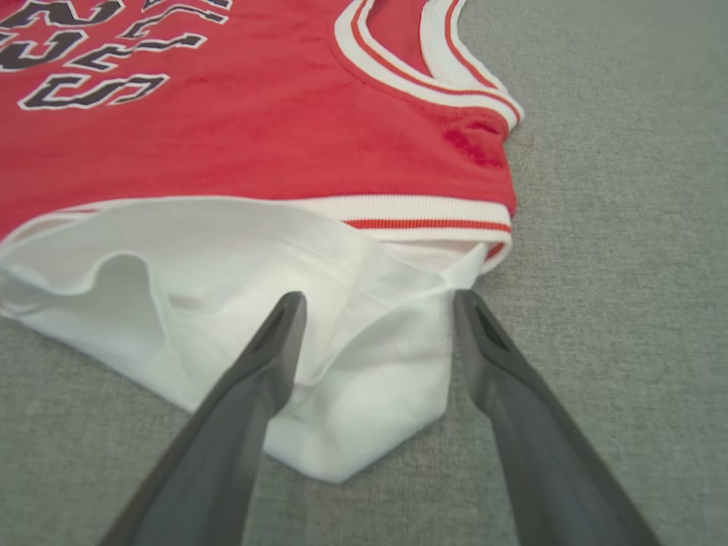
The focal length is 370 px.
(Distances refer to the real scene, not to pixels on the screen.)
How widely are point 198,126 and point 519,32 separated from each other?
192 mm

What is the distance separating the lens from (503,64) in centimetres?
19.5

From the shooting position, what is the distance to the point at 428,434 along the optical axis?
4.18 inches

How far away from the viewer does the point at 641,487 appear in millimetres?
100

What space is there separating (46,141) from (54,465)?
0.431 feet

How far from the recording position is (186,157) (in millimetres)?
147

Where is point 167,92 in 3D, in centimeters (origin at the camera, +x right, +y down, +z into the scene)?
(-8.9, -8.2, 16.7)

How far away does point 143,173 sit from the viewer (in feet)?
0.47

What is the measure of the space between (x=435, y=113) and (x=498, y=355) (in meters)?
0.11

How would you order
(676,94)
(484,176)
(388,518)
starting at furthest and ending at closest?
(676,94), (484,176), (388,518)

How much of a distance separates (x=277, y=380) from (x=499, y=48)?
0.21m

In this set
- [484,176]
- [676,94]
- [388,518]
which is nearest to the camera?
[388,518]

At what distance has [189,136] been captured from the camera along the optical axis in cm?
15.3

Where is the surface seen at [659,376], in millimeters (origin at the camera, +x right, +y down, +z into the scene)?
(92, 32, 114)

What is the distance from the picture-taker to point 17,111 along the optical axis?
0.17 metres

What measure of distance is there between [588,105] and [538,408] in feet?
0.56

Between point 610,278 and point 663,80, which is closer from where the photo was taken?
point 610,278

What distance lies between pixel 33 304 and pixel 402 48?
0.19 meters

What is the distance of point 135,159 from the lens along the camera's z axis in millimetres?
147

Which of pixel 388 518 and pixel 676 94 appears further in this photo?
pixel 676 94

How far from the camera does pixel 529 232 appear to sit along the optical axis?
0.14 meters

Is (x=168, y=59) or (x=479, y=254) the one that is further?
(x=168, y=59)

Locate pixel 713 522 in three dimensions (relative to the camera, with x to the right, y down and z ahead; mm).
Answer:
(95, 68, 96)
